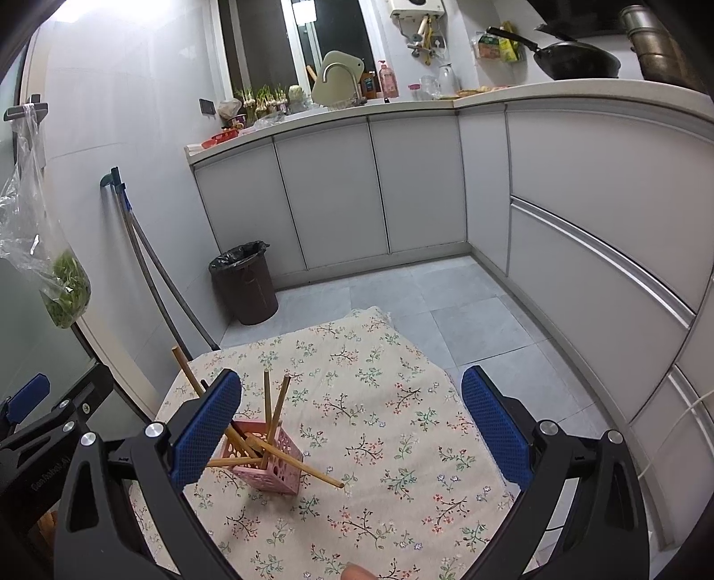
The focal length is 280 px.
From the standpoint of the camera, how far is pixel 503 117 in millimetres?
661

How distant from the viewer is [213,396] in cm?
8.5

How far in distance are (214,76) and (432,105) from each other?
1443 mm

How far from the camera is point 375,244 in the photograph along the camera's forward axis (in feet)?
4.22

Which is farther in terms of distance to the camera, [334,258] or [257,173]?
[334,258]

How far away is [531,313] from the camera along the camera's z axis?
882 mm

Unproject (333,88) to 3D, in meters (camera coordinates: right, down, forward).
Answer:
(-0.102, -1.103, 1.165)

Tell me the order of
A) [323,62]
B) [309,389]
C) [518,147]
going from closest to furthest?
[309,389], [518,147], [323,62]

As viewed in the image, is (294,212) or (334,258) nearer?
(294,212)

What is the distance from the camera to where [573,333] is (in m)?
0.59

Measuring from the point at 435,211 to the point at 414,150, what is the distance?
303mm

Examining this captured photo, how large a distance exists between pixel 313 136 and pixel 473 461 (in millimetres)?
1179

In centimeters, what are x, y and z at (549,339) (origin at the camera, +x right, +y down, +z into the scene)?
(67.1, 15.2, 75.2)

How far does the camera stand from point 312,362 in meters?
0.52

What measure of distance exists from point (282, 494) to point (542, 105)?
1005 mm

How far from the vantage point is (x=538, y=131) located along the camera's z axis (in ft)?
1.75

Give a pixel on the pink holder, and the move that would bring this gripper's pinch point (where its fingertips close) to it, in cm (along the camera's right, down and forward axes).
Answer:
(272, 464), offset (-9.2, 15.7, 13.2)

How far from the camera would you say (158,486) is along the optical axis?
0.133ft
